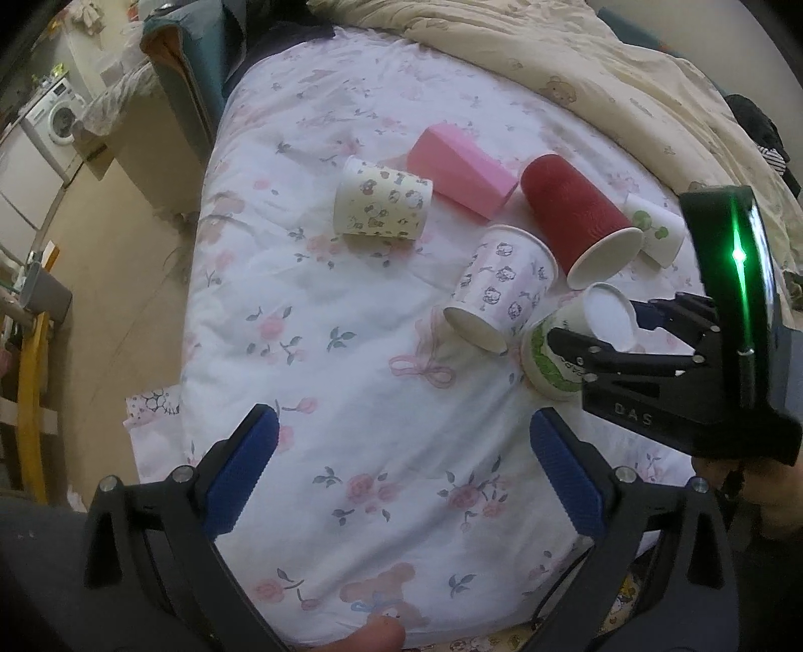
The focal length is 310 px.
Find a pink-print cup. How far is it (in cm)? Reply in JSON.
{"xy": [511, 270], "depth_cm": 19.2}
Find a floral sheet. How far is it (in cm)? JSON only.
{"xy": [402, 496], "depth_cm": 18.0}
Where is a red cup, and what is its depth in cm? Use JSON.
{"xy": [592, 240], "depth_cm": 20.2}
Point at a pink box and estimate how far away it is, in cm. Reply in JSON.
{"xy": [444, 155], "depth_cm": 24.6}
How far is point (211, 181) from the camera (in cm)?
27.4
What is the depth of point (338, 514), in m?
0.169
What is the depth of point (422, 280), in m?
0.251
